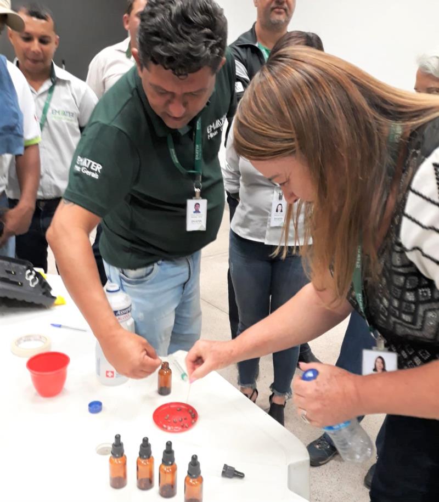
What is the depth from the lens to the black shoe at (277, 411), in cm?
199.9
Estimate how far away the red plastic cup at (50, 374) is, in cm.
110.7
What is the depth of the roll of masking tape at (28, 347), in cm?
129.5
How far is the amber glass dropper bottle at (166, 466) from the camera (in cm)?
85.6
